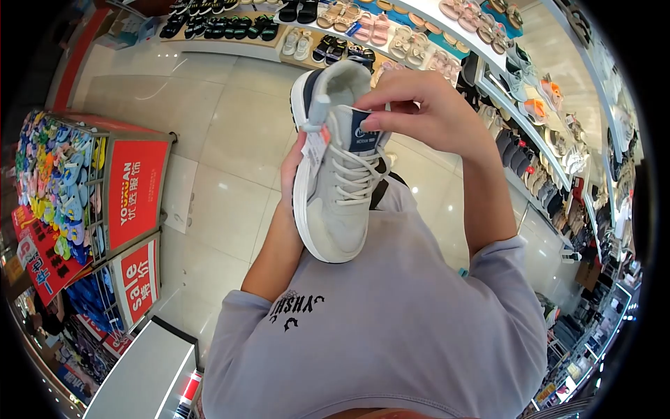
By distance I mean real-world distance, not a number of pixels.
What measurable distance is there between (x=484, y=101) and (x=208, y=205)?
2.095 metres

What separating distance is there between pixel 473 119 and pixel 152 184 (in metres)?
1.632

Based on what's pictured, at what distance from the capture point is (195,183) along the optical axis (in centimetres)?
140.0

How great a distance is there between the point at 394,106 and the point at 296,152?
13.4 centimetres

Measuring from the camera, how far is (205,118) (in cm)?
128.4

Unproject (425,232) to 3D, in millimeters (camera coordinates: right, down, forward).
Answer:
(181, 33, 348)

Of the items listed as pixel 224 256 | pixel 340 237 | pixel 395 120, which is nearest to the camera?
pixel 395 120

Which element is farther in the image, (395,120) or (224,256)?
(224,256)

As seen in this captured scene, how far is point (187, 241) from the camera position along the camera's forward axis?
148.0cm

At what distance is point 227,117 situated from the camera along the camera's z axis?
4.117 ft

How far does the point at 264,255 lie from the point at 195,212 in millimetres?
1414

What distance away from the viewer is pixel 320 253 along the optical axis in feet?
0.854

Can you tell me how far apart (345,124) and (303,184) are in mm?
102

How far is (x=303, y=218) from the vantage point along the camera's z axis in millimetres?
267

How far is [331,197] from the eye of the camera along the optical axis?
0.760ft

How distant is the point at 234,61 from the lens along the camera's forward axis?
3.787ft

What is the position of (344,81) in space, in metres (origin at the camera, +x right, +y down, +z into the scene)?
(0.030, -0.185, 0.257)

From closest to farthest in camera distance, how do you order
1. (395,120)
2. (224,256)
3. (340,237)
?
1. (395,120)
2. (340,237)
3. (224,256)

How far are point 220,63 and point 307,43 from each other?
73.5 cm

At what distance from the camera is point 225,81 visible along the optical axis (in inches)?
48.17

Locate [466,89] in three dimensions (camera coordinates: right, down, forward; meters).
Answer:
(0.844, -0.732, 0.886)
